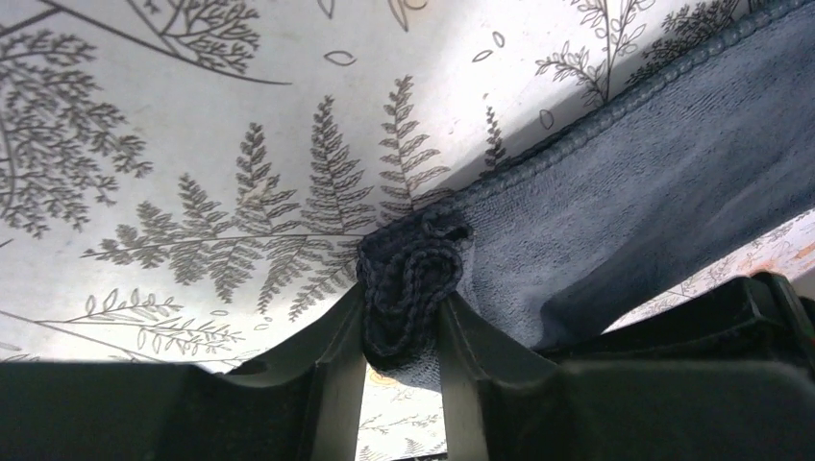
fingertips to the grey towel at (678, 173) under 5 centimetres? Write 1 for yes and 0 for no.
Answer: 0
